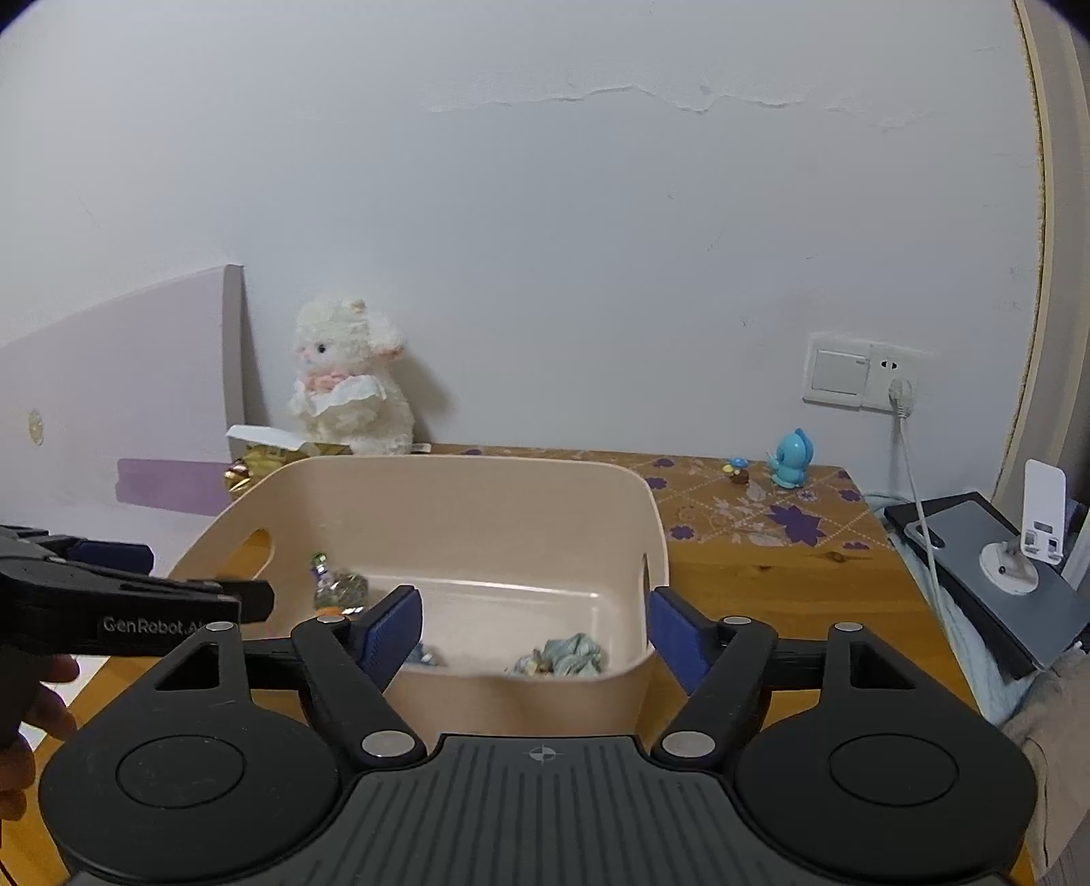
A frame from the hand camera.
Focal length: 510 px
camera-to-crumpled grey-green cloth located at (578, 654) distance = 32.0 centimetres
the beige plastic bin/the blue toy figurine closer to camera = the beige plastic bin
